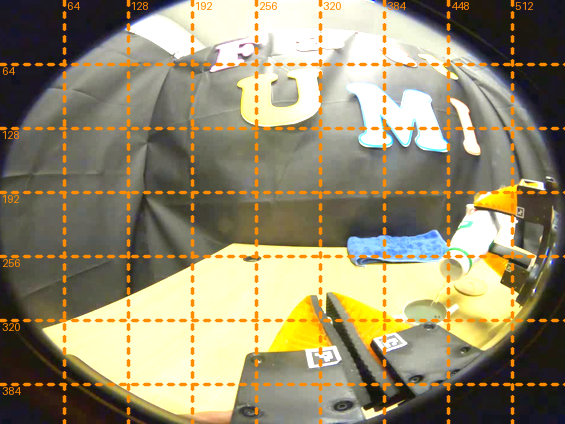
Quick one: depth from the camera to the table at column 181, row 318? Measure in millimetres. 217
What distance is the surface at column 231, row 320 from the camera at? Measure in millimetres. 237
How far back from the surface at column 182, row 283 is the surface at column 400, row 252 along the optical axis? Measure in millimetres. 104
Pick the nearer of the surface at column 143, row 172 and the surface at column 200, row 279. surface at column 200, row 279
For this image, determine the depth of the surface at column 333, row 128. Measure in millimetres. 587
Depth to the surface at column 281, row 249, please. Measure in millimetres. 651
